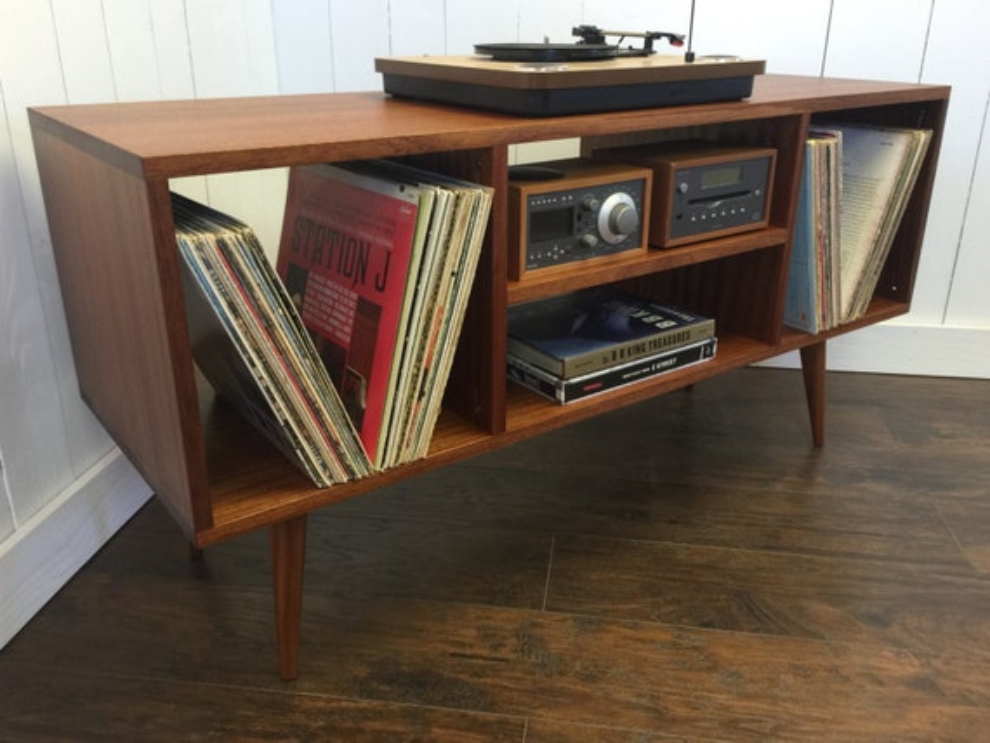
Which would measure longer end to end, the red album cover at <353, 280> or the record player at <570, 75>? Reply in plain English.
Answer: Of the red album cover at <353, 280> and the record player at <570, 75>, the bigger one in real life is the record player.
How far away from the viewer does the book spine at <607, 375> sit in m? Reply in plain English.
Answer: The depth of the book spine at <607, 375> is 1.66 m.
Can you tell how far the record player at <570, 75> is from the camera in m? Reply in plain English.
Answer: The range from the camera to the record player at <570, 75> is 1.47 m.
